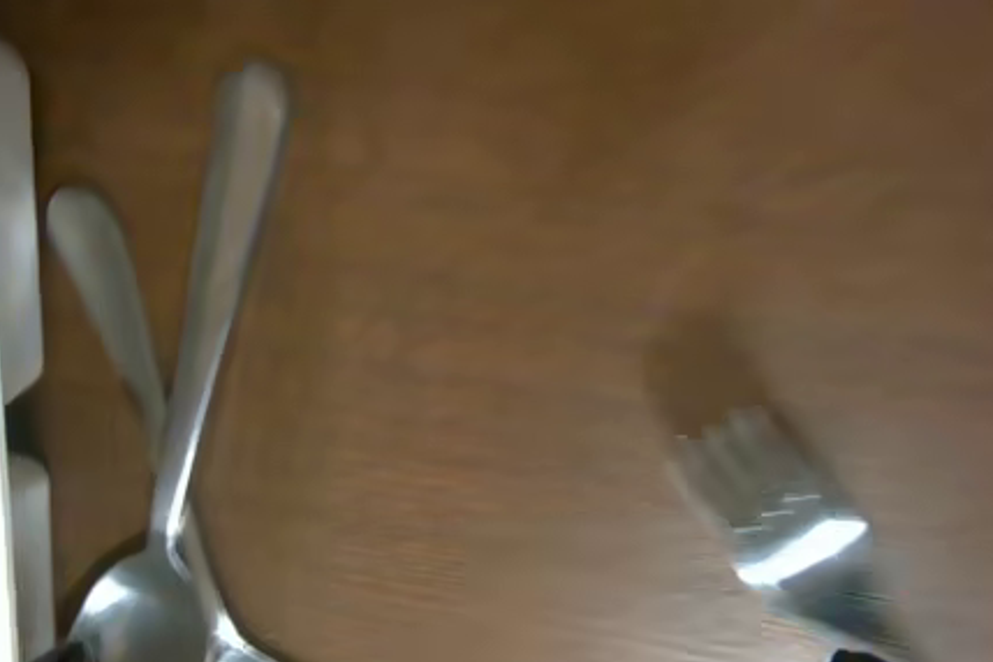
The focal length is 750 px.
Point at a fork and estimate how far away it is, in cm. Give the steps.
Location: (778, 519)
Opposite edges: (748, 584), (857, 514)
Apparent size = sqrt((857 - 748)^2 + (584 - 514)^2) = 130 px
Physical size: about 3.0 cm
Distance = focal length * physical size / apparent size = 750 * 3.0 / 130 = 17.3 cm
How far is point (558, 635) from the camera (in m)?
0.19
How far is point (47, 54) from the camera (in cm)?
17.7
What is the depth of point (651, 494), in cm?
18.0
